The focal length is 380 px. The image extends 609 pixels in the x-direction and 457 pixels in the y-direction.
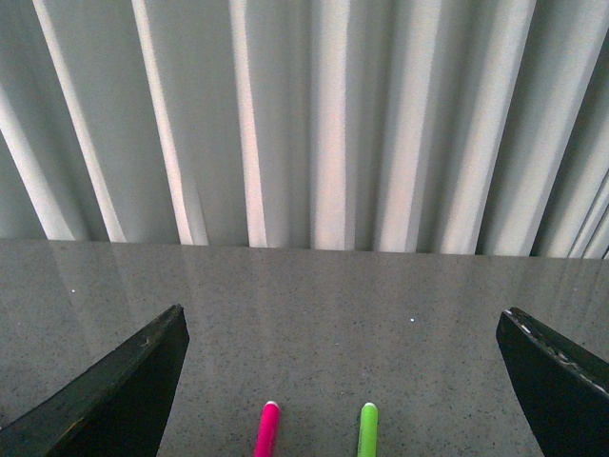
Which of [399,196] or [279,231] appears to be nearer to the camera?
[399,196]

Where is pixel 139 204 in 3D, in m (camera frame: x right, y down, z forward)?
(-0.294, -0.052, 0.670)

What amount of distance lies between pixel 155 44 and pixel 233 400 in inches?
17.75

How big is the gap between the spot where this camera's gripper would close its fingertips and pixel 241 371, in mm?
363

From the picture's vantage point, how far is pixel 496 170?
0.596 m

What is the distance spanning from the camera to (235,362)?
1.447ft

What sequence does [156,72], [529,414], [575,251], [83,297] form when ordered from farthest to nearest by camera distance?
[575,251], [83,297], [156,72], [529,414]

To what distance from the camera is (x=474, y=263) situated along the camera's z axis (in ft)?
2.027

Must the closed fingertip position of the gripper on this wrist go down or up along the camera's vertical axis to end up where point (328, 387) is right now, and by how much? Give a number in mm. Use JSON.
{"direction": "down", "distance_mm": 144}

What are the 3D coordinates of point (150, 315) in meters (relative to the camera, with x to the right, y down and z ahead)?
(-0.210, 0.112, 0.515)

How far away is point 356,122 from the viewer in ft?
1.795

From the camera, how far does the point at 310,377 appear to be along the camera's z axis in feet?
1.378

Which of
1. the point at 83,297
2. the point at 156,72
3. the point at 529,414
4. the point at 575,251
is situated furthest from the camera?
the point at 575,251

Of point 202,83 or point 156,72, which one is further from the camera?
point 202,83

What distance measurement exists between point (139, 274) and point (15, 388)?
22.1cm

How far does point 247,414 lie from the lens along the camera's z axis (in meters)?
0.378

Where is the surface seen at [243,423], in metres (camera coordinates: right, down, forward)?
(-0.061, 0.186, 0.370)

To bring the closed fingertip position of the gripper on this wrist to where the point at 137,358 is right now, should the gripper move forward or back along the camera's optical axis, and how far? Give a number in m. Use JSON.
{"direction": "back", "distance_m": 0.023}

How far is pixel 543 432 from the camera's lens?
8.3 centimetres

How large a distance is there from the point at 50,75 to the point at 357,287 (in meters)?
0.563

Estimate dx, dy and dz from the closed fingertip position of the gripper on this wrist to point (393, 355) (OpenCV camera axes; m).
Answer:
(0.097, 0.122, 0.347)

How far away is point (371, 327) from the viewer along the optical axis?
0.489 metres

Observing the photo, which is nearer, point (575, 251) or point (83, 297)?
point (83, 297)

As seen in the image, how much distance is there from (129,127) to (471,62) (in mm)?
521

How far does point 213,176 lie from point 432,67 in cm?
37.1

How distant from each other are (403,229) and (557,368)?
0.568 m

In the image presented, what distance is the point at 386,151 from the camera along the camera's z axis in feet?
1.937
